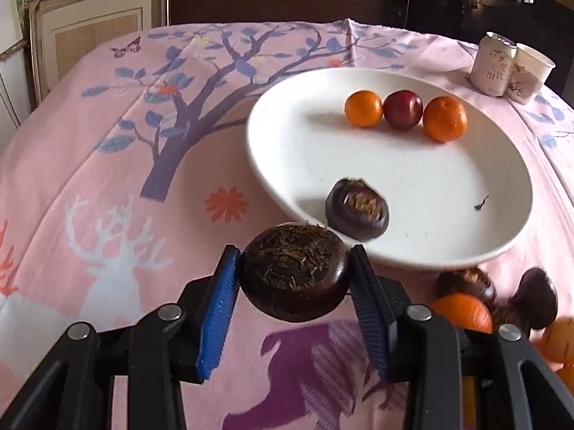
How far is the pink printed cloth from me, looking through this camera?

21.7 centimeters

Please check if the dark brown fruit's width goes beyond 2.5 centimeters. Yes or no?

yes

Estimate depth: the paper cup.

34.7 centimeters

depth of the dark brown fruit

10.1 centimeters

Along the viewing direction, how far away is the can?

37.4 centimeters

